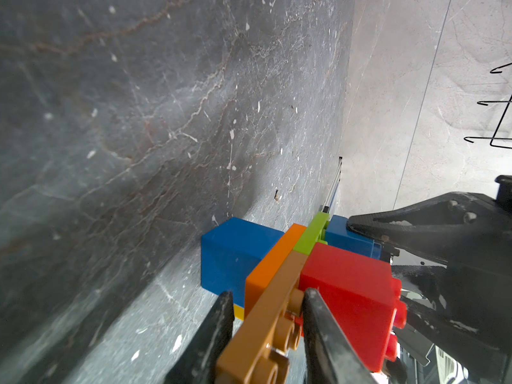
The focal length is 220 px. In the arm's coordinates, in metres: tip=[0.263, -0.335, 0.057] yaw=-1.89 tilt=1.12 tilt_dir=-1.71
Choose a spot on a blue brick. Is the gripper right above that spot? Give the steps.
Blue brick: at (239, 243)
Spot straight below the gripper: (190, 273)
Error right in the picture ~ 0.017 m
Error up in the picture ~ 0.013 m
Picture right, in the arm's axes = (cos(yaw), sin(yaw)) = (cos(-1.89), sin(-1.89)) = (-0.314, -0.949)
Picture up, in the arm's axes = (-sin(yaw), cos(yaw)) = (0.949, -0.314)
Move = error right * picture right + error up * picture up = 0.017 * (-0.314, -0.949) + 0.013 * (0.949, -0.314) = (0.007, -0.020) m
New position = tip + move = (0.263, -0.335) + (0.007, -0.020) = (0.270, -0.355) m
Distance to move = sqrt(0.007**2 + (-0.020)**2) = 0.021 m
Lined up (within 0.02 m)? 0.021 >= 0.02, so no
